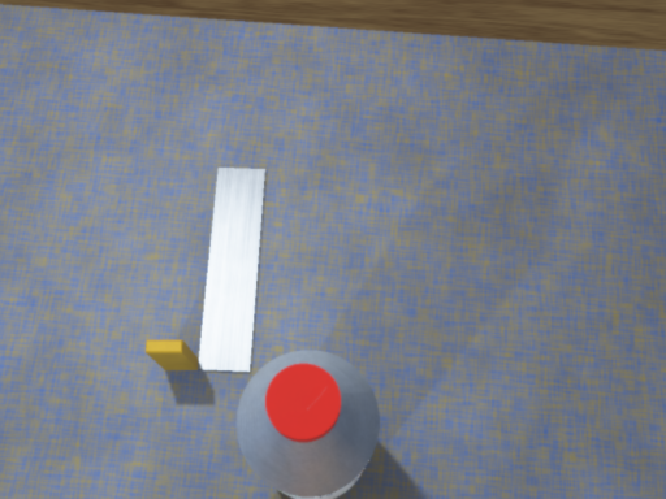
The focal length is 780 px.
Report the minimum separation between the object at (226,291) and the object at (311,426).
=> approximately 3.3 cm
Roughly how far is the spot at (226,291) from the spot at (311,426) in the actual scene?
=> approximately 25.2 cm
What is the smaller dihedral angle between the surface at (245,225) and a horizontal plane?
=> approximately 0 deg
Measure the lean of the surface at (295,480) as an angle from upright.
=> approximately 26 deg
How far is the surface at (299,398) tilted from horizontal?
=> approximately 0 deg
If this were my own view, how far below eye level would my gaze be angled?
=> approximately 71 deg
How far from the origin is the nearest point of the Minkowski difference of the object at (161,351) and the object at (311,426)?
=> approximately 6.1 cm
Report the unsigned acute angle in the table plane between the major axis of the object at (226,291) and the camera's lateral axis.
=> approximately 88 deg
